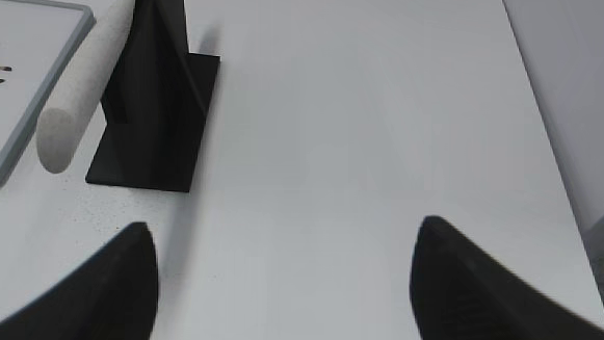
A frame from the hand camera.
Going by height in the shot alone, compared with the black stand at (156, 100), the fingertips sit lower.
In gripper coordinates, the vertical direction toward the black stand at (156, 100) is down.
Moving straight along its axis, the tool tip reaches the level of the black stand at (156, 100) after 26 cm.
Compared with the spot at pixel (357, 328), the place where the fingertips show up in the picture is higher.
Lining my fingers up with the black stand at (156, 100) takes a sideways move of 9 cm to the left.
